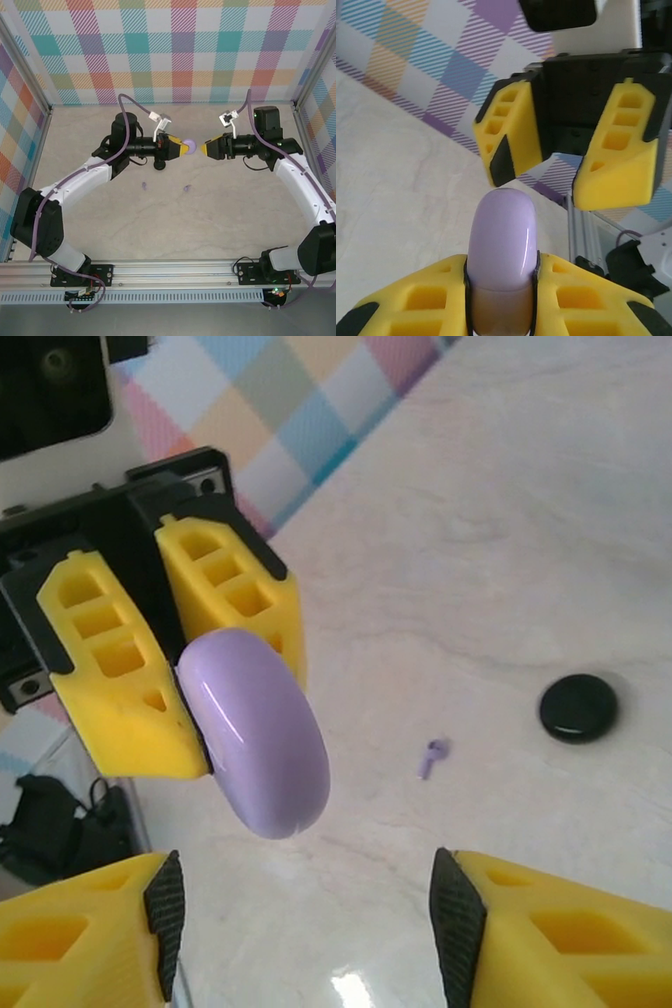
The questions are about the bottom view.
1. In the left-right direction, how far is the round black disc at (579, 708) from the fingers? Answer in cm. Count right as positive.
18.1
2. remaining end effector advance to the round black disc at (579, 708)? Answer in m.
0.244
